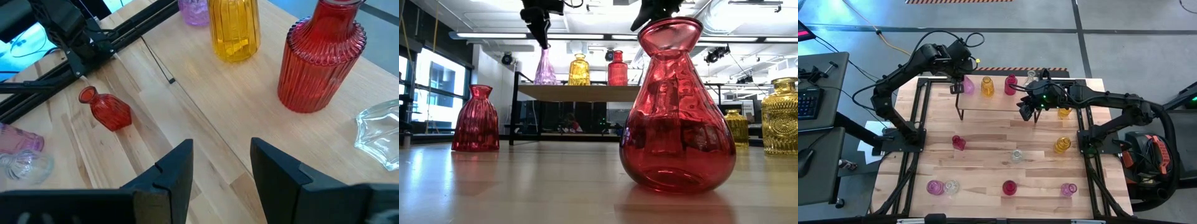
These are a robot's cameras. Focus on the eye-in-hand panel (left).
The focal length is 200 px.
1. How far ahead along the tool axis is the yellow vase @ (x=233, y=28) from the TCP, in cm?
about 15.6 cm
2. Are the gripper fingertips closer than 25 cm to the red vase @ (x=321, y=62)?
yes
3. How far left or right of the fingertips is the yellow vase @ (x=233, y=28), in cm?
right by 2.4 cm
